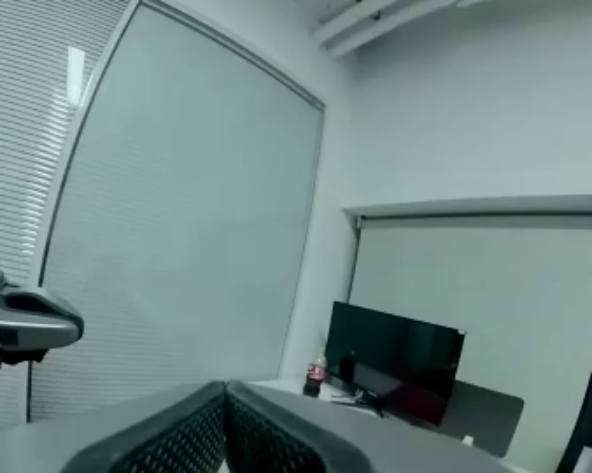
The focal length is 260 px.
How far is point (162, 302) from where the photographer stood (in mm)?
903

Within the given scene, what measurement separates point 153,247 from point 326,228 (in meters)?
0.98

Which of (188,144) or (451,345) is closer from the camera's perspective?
(451,345)

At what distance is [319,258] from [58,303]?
54.51 inches

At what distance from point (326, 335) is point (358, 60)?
78.62 inches

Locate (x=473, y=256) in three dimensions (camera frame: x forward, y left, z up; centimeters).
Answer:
(122.1, -86.0, -8.2)

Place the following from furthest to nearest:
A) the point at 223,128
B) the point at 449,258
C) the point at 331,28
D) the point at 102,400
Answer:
the point at 331,28 > the point at 449,258 > the point at 223,128 > the point at 102,400

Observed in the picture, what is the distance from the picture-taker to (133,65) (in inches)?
32.98

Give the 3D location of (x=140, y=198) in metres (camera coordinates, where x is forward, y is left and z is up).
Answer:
(0.861, 0.562, 0.150)

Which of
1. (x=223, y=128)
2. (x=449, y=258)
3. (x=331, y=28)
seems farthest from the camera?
(x=331, y=28)

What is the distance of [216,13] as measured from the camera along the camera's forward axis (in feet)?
3.64

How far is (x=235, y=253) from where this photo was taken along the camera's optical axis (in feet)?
3.75

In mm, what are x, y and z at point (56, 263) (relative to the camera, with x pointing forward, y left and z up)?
(647, 783, -79)

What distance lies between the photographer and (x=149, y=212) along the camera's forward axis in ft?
2.90

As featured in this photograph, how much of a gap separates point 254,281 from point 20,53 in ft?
4.43

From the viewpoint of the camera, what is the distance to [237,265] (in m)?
1.15

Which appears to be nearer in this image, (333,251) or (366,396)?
(366,396)

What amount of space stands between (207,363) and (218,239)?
552 millimetres

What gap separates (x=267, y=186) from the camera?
4.177 feet

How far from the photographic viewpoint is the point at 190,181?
100.0 cm

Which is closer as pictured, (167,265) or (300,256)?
(167,265)

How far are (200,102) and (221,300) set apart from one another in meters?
0.87

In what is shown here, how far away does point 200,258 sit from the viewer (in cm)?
102.2
